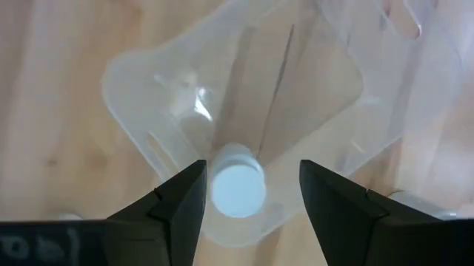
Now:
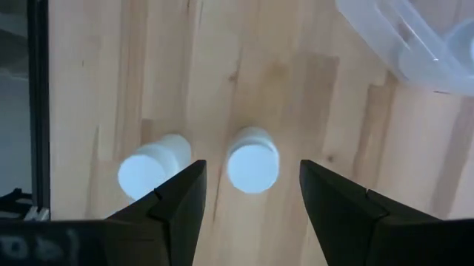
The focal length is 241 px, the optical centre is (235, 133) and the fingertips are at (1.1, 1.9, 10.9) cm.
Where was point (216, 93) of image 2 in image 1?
[33, 175]
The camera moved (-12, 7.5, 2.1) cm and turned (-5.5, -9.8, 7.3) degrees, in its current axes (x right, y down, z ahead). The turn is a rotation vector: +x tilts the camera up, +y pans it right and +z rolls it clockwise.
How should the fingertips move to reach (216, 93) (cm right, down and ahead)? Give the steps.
Match in image 1: (33, 175)
Lens distortion: small
With the camera's turn undone = (33, 175) rotated by (5.5, 9.8, -7.3) degrees = (102, 168)
Shift in x = 102 - 216 = -114 px
Pixels from centre = 102 - 235 = -133 px
Depth = (focal length * move right - pixels from centre * move ahead) / shift = (241 * (-12) - (-133) * 2.1) / (-114) = (-2892 - (-279.3)) / (-114) = -2612.7 / (-114) = 22.9 cm
Right of the camera = (x - centre x) * depth / focal length = (216 - 235) * 22.9 / 241 = -1.8 cm
Down from the camera = (y - centre y) * depth / focal length = (93 - 133) * 22.9 / 241 = -3.8 cm
Offset = (right, down, depth) - fingertips = (-1.8, -3.8, 22.9) - (1.1, 1.9, 10.9) = (-2.9, -5.7, 12.0) cm
Between the fingers? no
